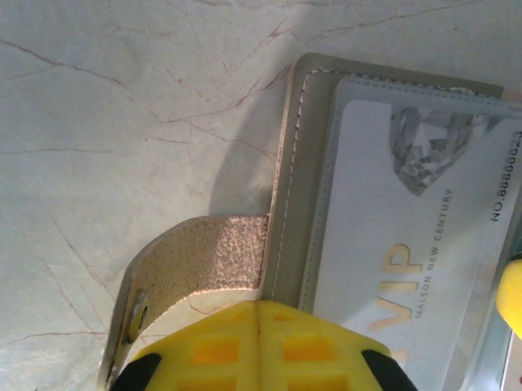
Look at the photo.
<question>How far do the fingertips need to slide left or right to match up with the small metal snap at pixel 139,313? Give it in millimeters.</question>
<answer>25 millimeters left, roughly.</answer>
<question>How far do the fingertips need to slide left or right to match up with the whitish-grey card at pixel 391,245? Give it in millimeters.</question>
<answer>35 millimeters right, roughly.</answer>
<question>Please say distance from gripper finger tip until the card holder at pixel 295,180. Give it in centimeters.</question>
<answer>That's about 4.2 centimeters.</answer>
